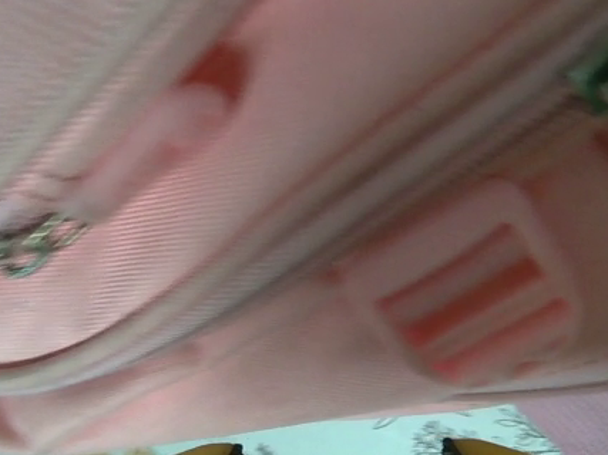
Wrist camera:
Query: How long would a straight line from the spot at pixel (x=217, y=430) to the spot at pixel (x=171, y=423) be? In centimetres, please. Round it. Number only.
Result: 1
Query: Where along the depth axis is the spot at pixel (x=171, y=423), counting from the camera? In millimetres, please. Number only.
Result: 127
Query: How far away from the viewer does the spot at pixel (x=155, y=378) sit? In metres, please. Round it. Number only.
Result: 0.12
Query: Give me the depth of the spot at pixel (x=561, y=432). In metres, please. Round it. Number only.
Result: 0.15
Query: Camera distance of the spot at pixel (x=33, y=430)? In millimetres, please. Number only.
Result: 130
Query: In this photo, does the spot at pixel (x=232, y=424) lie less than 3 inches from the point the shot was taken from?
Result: nope
